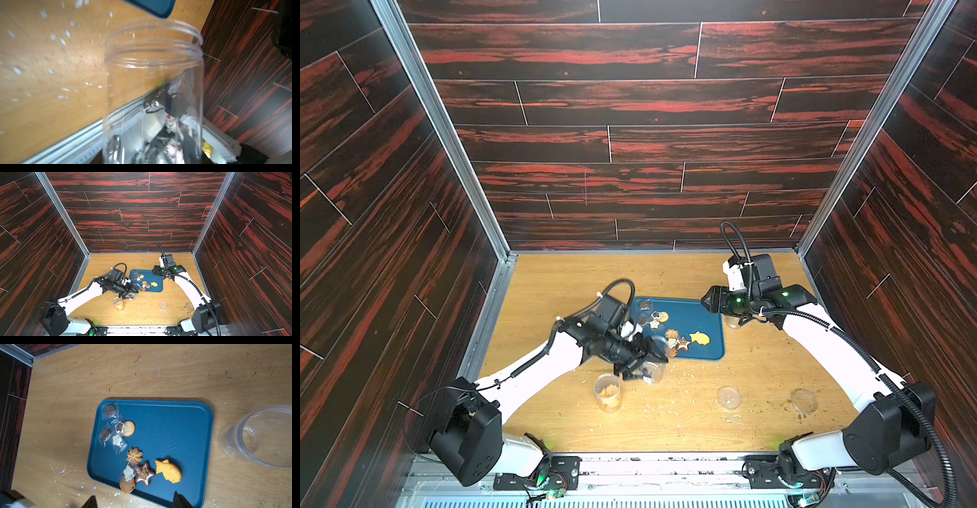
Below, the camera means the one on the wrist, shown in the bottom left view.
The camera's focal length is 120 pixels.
To center on the tray at (173, 430), the arm must translate right.
The camera's distance to the tray at (173, 430) comes out to 28.1 cm.
